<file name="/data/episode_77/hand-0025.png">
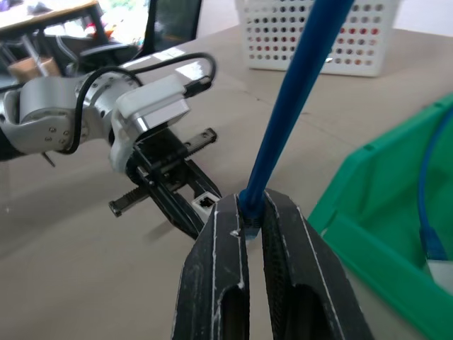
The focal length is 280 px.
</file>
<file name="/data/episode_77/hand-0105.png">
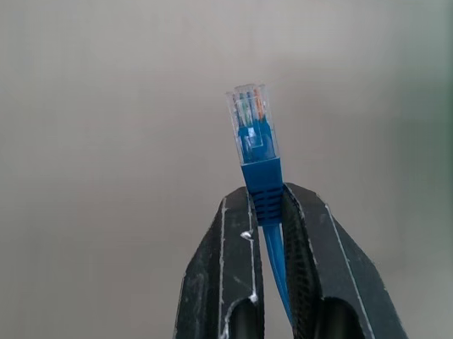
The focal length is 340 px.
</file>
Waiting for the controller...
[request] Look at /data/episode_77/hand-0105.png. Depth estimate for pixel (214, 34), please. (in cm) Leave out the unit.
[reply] 13.0
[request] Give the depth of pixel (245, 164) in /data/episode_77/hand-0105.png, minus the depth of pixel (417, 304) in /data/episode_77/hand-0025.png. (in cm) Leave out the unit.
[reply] -6.7
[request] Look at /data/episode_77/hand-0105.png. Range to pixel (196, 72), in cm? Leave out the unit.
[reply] 12.8
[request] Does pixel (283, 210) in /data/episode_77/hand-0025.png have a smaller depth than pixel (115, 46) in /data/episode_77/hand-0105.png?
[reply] yep
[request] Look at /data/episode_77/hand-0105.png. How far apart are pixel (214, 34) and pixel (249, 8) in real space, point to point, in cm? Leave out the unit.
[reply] 1.8
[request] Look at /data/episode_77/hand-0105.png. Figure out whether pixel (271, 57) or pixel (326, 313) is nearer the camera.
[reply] pixel (326, 313)
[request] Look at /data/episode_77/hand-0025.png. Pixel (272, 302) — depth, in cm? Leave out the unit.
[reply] 6.9
